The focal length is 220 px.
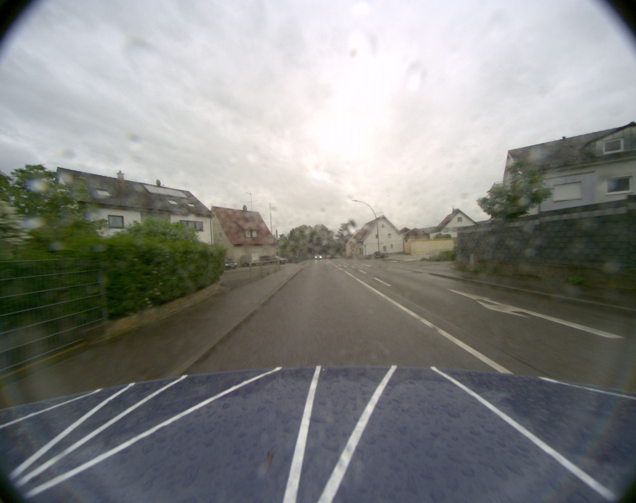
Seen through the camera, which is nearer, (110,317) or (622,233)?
(110,317)

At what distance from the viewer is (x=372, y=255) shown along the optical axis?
49679 mm

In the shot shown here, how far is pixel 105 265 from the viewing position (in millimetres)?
3710

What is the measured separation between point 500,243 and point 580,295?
4405mm

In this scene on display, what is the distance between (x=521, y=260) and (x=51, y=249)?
1514cm

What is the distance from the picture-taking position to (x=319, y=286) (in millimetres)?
11070

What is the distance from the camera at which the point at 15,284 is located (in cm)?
310

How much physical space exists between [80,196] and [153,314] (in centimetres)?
1255

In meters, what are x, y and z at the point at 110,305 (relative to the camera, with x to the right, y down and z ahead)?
(-3.52, 0.86, 3.76)

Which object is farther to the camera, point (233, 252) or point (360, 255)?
point (360, 255)

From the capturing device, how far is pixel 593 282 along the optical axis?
7.07m

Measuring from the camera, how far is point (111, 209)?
70.8 ft

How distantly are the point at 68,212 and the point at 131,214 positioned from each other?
13.3 metres

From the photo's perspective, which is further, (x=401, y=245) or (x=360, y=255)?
(x=360, y=255)

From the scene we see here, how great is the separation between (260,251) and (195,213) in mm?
11853

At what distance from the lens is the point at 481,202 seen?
13.5m

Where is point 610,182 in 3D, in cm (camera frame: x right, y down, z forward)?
(2051, -503, 1574)

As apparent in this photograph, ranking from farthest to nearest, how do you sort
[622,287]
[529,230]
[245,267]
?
[245,267] > [529,230] > [622,287]

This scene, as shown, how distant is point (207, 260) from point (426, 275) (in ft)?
43.0

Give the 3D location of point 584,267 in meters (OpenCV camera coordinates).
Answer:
(8.78, 0.44, 7.41)

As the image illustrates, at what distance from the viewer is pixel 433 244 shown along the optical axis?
35.3 metres

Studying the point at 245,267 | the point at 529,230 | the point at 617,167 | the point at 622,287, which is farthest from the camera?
the point at 245,267

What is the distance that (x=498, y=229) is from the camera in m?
10.9
